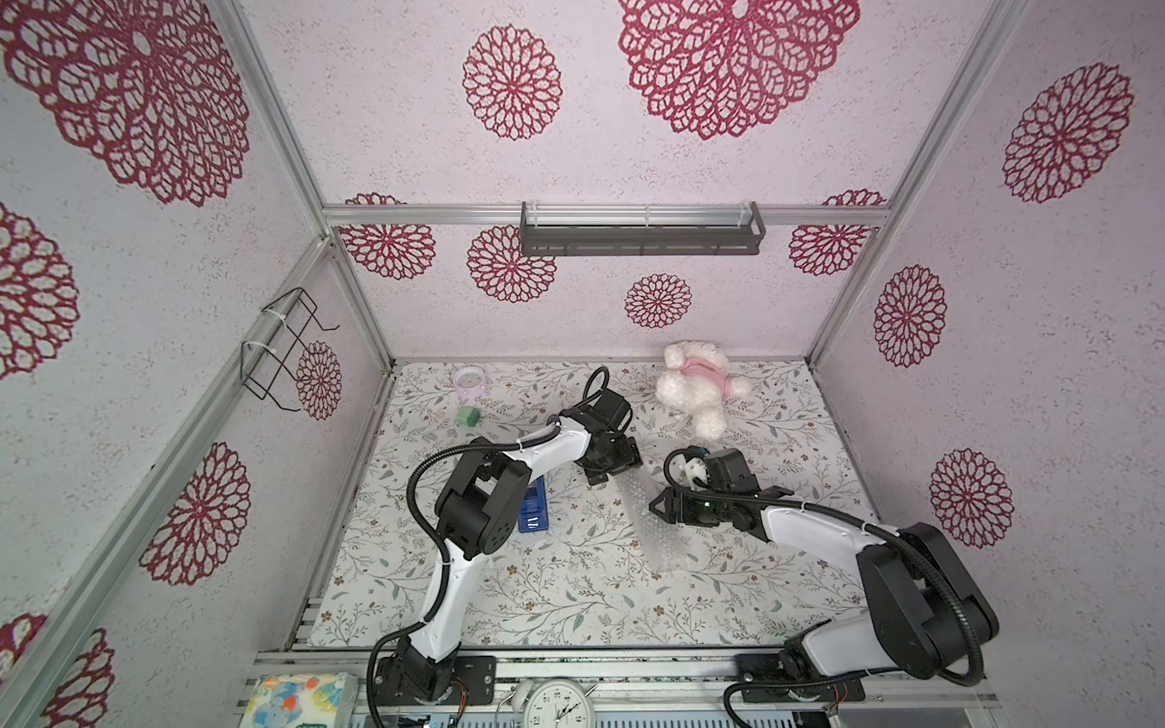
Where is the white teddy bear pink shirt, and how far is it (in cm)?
(696, 390), 105.4 cm
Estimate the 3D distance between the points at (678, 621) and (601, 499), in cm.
27.8
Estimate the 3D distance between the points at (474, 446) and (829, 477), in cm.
81.7
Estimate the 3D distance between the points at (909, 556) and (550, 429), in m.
0.454
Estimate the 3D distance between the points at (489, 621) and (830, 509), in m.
0.602
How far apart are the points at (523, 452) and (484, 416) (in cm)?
53.7
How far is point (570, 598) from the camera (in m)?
0.845
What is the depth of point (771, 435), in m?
1.083
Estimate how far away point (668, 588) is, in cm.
85.6
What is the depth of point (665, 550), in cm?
83.9
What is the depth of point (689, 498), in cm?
81.9
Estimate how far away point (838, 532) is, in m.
0.533
